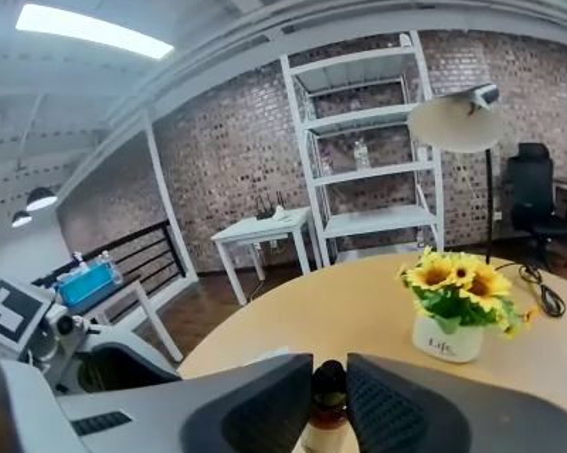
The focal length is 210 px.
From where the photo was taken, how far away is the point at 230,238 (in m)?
1.880

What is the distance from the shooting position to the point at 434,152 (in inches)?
49.25

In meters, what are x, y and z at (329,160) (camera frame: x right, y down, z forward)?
(0.383, -0.575, 1.783)

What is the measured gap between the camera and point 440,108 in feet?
0.893

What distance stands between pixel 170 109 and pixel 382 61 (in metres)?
2.660

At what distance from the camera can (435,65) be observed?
152.1cm

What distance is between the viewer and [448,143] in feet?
0.980

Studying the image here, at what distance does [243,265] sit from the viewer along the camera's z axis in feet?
9.813

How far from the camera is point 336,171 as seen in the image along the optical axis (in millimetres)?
2160

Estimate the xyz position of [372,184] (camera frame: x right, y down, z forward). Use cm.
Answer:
(90.2, -45.0, 206.9)

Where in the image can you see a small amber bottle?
[322, 422]

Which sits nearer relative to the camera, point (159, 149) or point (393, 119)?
point (393, 119)

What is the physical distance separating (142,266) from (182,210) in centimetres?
95.1

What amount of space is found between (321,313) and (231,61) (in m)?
2.848

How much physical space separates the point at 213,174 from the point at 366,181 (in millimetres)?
1871

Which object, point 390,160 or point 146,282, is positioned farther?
point 146,282

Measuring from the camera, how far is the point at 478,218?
1.701 meters

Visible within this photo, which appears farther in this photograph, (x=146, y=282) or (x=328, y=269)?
(x=146, y=282)
